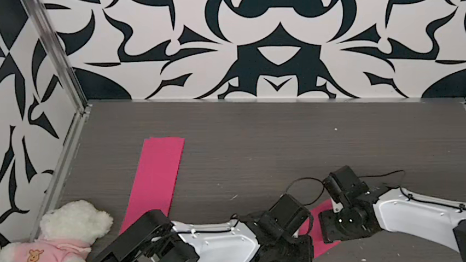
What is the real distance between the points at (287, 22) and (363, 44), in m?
0.222
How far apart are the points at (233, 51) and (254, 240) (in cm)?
63.4
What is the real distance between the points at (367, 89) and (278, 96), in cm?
27.0
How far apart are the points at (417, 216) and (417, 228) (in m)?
0.022
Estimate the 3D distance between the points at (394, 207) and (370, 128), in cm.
57.4
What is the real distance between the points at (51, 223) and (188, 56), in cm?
55.6
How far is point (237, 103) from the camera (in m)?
1.264
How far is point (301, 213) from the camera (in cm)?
75.5
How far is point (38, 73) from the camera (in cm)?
105.0
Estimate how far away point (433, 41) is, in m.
1.129
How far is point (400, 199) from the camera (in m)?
0.657
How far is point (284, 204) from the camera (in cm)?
75.1
